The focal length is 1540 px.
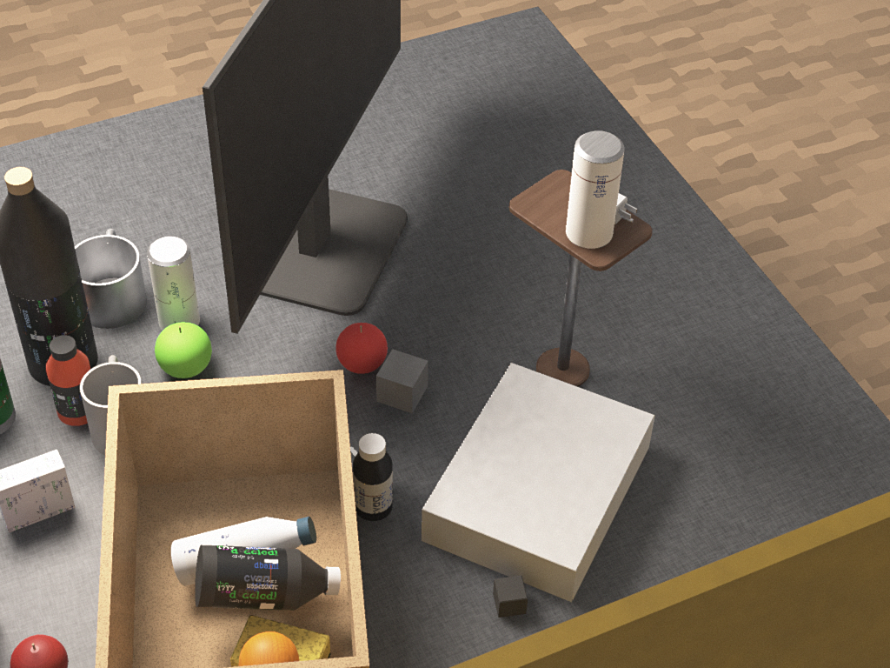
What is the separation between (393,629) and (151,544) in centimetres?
29.9

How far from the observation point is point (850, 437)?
1.901 metres

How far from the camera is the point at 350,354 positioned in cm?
191.6

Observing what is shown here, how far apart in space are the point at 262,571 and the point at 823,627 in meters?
0.604

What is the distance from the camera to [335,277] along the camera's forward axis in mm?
2058

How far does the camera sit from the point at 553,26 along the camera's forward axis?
2.467m

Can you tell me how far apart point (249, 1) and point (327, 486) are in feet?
6.897

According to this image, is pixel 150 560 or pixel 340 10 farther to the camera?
pixel 340 10

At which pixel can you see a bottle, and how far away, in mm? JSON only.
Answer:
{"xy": [373, 478], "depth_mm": 1741}

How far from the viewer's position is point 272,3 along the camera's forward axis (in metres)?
1.664

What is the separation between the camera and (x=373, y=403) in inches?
75.70

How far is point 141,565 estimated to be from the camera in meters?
1.748

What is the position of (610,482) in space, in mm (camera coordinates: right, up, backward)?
(190, -170, -1767)

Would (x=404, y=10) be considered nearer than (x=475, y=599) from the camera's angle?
No

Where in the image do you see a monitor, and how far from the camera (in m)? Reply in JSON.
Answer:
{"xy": [290, 152], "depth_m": 1.842}

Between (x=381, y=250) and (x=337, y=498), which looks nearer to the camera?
(x=337, y=498)

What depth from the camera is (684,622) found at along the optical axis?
116.4 centimetres

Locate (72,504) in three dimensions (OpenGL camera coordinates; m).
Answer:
(-0.434, -0.198, -1.797)

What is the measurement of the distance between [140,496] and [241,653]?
30.8 centimetres
